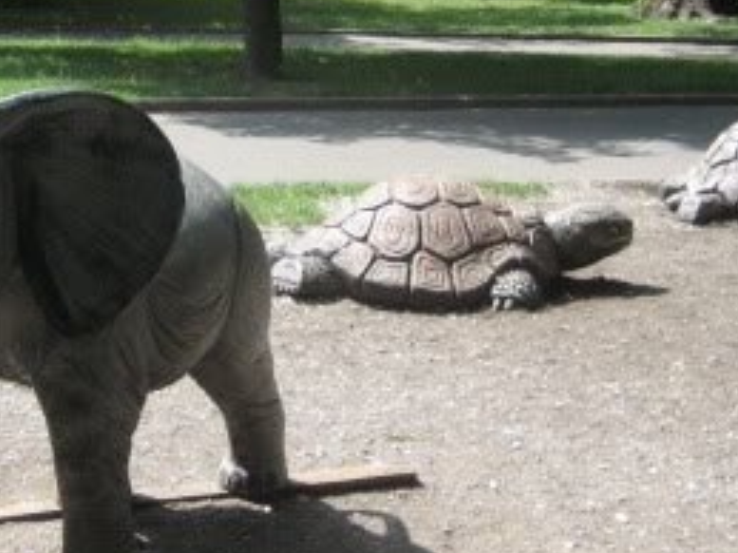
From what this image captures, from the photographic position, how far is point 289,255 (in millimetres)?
9961

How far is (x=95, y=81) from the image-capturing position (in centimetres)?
2063

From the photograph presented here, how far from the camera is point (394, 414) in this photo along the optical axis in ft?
25.8

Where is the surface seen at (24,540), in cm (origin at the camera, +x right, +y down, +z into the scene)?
(-113, 87, 628)

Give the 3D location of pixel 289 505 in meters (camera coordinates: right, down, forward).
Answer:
(-0.28, 0.79, 6.64)

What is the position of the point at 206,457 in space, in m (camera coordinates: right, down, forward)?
(-0.62, 0.69, 7.29)

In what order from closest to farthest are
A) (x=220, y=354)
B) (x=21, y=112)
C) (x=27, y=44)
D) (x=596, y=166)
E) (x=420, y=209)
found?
(x=21, y=112) < (x=220, y=354) < (x=420, y=209) < (x=596, y=166) < (x=27, y=44)

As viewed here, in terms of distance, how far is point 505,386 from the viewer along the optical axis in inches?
328

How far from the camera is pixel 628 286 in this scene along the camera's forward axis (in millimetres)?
10421

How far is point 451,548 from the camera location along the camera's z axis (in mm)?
6256

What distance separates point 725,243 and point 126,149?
6.94 meters

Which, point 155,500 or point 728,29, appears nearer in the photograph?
point 155,500

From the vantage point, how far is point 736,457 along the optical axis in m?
7.32

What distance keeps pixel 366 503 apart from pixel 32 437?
1589 mm

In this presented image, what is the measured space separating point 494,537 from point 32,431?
2181mm

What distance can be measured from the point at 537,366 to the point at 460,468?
1661 millimetres

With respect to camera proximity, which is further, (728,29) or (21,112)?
(728,29)

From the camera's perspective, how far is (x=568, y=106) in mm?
19321

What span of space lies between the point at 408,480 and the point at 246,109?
12.1m

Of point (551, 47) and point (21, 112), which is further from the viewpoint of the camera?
point (551, 47)

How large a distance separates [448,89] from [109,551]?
15.1 m

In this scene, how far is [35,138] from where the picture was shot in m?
5.11

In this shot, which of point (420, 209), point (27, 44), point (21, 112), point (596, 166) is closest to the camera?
point (21, 112)
